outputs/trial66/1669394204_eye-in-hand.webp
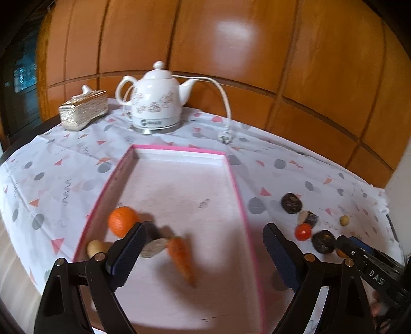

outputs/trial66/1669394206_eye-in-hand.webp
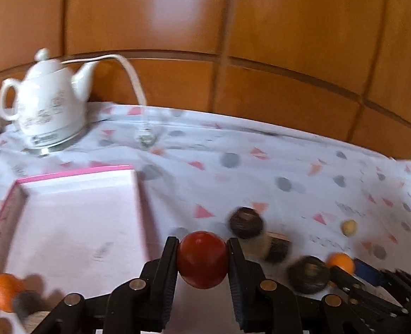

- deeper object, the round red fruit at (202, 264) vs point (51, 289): point (51, 289)
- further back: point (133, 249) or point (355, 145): point (355, 145)
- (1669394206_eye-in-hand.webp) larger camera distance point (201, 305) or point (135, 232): point (135, 232)
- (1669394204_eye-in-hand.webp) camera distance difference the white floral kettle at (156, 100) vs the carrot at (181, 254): 193mm
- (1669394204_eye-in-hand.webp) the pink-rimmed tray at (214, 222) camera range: 210mm
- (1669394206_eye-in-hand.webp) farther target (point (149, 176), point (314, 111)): point (314, 111)
